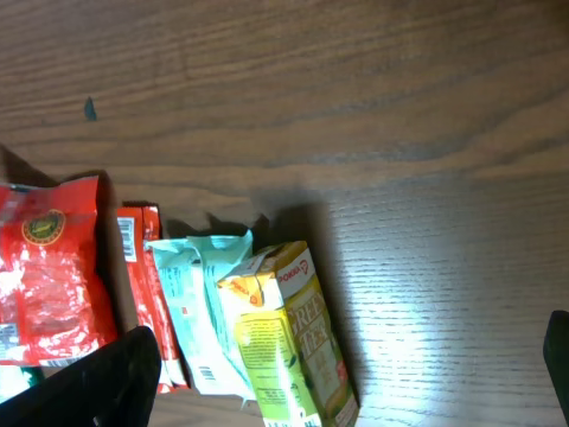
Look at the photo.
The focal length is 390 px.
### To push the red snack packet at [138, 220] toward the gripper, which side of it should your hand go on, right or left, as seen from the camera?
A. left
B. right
A

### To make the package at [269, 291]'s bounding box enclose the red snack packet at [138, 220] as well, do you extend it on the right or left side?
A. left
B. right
A

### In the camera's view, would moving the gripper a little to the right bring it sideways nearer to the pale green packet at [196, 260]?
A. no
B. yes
A

